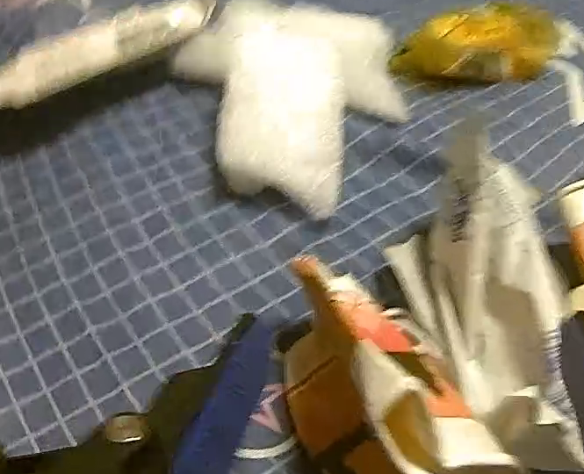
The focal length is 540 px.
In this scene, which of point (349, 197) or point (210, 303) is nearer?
point (210, 303)

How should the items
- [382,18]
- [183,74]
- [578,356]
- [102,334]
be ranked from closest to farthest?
[578,356], [102,334], [183,74], [382,18]

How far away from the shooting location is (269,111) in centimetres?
23.2

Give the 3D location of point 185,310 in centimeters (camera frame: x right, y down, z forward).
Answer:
(-3.9, 2.6, 19.0)

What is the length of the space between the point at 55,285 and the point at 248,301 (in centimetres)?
7.5

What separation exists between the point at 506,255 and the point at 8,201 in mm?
202

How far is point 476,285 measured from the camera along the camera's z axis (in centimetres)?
16.1

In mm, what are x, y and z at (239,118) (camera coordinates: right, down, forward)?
(-24, -51, 231)

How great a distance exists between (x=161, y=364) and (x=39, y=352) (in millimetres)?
46

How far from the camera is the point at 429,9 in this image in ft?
1.167

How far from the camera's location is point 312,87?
24.1 cm

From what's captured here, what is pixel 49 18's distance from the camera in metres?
0.296

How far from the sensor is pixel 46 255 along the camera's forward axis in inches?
7.90

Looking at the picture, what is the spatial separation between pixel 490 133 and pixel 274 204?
0.127m

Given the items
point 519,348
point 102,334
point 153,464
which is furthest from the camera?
point 102,334

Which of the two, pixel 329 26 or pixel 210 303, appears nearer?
pixel 210 303

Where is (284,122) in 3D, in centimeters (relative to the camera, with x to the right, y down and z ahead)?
(-0.4, -4.9, 23.0)

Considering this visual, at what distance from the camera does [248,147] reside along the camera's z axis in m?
0.225

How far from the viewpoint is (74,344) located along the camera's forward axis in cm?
17.8

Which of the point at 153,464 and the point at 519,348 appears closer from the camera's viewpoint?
the point at 153,464

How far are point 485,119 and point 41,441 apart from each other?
26.0cm

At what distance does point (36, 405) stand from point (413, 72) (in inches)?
10.24

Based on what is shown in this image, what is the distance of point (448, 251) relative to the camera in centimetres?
17.1
